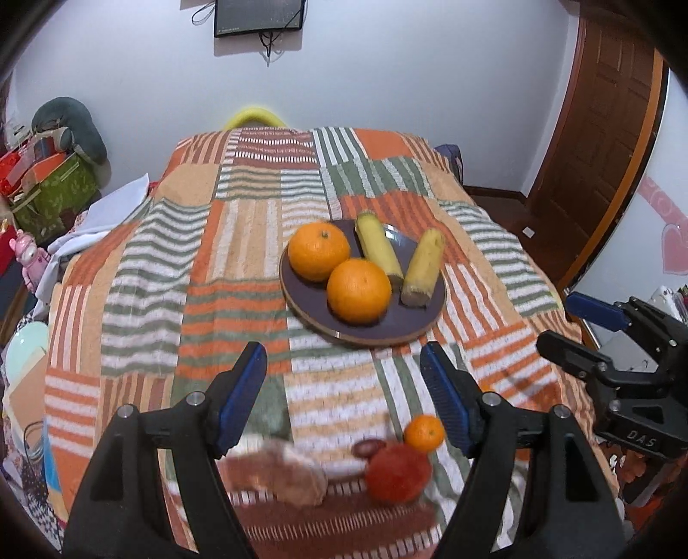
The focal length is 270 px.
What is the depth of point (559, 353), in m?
0.112
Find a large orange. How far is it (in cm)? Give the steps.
Location: (318, 245)
Endpoints: (294, 271), (338, 228)
Size in the image = √((338 − 294)² + (271 − 228)²) = 62 px
Real size ≈ 6.6 cm
Depth = focal length × real size / size in the image = 270 × 6.6 / 62 = 28.7 cm
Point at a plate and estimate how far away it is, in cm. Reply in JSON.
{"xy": [402, 325], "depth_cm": 26.9}
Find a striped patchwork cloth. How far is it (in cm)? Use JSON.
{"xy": [158, 309], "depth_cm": 23.1}
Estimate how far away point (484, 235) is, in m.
0.409
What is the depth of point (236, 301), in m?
0.265
